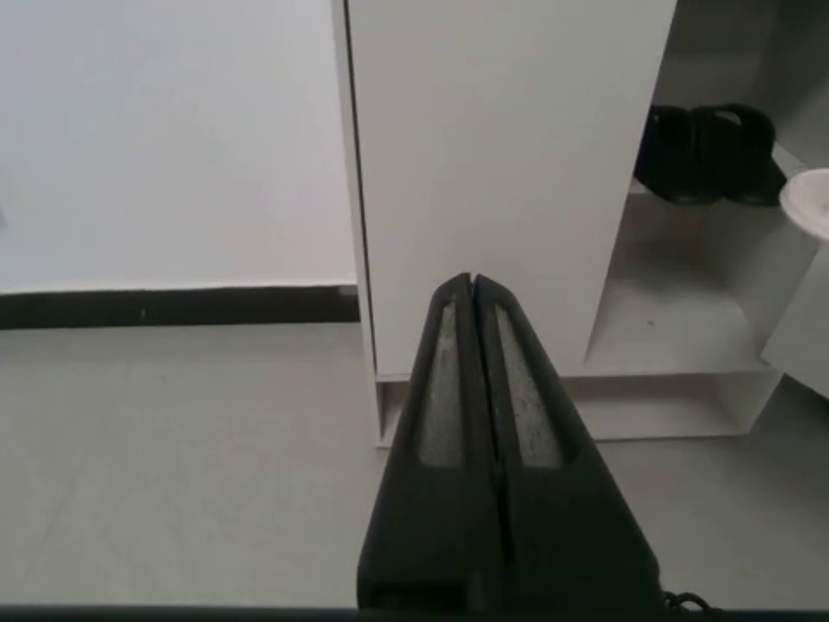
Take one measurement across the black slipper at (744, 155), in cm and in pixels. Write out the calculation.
True size ~ 8.3 cm
Edges: (700, 162), (771, 152)
Size in pixels = sqrt((771 - 700)**2 + (162 - 152)**2) = 72 px
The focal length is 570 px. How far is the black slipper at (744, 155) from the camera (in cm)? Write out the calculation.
Distance = focal length * true size / size in pixels = 570 * 8.3 / 72 = 65.7 cm
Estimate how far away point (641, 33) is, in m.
0.452
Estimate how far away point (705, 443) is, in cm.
82.3
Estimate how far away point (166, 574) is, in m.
0.668
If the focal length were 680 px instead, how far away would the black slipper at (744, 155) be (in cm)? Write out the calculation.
Distance = focal length * true size / size in pixels = 680 * 8.3 / 72 = 78.4 cm
